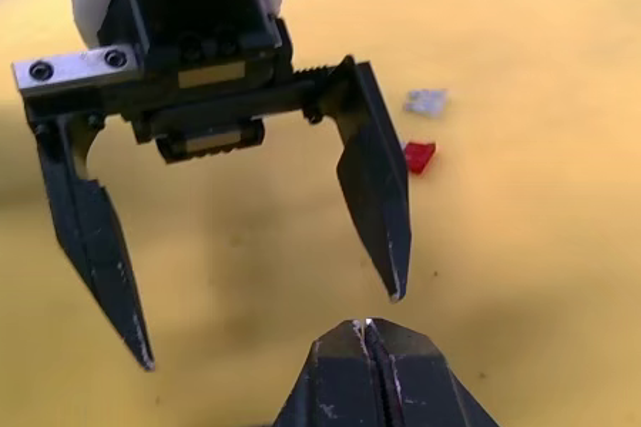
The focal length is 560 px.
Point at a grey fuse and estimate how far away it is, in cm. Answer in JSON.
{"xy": [428, 101], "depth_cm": 27.2}
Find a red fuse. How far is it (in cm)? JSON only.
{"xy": [419, 157], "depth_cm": 24.2}
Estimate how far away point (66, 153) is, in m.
0.15
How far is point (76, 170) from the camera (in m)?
0.15
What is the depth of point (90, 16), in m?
0.17
